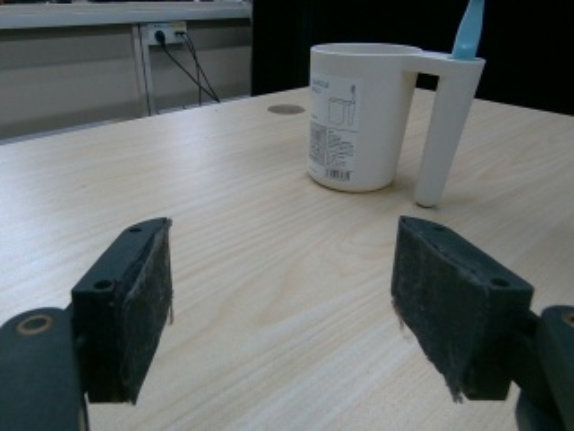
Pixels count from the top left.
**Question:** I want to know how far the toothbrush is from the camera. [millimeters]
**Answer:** 220 millimeters

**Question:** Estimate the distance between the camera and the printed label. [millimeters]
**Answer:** 259 millimeters

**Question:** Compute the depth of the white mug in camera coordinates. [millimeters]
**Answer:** 246 millimeters

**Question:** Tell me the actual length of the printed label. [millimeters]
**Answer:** 70 millimeters

